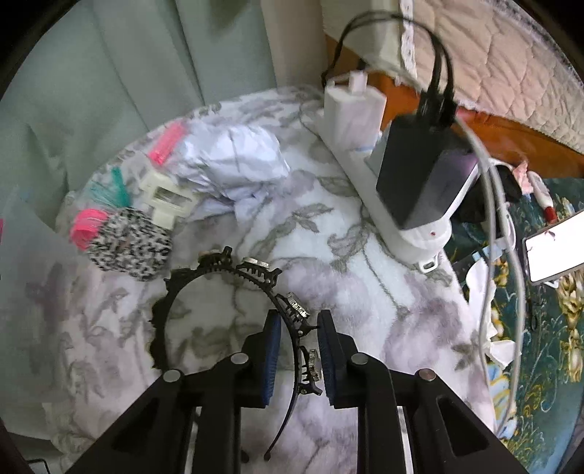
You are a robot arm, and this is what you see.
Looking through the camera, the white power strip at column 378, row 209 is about 16 cm away.
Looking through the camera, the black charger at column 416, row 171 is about 10 cm away.
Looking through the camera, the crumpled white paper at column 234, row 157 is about 13 cm away.
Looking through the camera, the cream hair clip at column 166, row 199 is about 18 cm away.
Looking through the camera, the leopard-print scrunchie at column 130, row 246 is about 16 cm away.
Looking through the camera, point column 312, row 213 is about 18 cm away.
